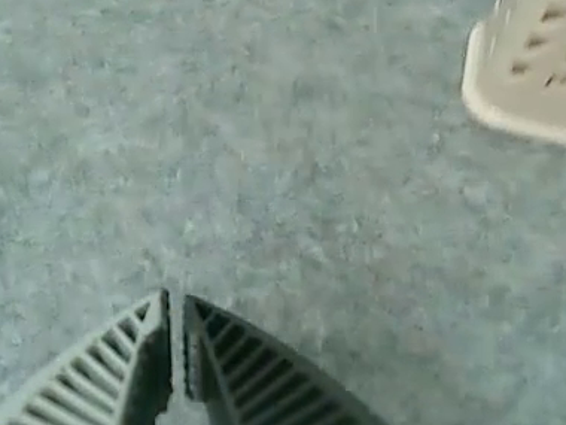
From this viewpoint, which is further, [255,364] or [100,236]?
[100,236]

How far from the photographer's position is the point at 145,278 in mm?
255

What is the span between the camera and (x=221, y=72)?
0.319m

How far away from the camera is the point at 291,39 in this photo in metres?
0.337

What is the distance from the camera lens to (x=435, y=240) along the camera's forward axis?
0.283m

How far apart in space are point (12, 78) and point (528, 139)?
0.238 metres

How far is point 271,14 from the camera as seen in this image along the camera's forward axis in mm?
346

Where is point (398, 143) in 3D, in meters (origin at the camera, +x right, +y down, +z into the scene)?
(0.052, -0.031, 0.309)

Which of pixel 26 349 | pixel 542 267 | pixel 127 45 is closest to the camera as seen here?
pixel 26 349

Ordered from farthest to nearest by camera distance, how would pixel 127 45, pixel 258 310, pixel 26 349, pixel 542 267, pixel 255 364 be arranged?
pixel 127 45, pixel 542 267, pixel 258 310, pixel 26 349, pixel 255 364

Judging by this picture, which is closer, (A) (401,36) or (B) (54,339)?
(B) (54,339)

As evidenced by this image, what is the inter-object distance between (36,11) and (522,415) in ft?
0.917

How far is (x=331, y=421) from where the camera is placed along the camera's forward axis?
0.096m

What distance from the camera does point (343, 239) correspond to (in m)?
0.277

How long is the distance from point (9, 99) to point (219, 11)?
11.5 centimetres

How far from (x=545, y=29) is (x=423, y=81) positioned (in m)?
0.071

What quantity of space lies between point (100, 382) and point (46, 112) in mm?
217

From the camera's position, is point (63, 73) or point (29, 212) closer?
point (29, 212)

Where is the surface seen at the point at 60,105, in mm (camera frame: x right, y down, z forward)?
(-100, -48, 295)

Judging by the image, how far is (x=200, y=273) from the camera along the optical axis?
260 mm

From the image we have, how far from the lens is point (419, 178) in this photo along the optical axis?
30.0 cm

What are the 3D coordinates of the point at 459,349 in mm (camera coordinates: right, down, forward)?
(65, 51, 258)
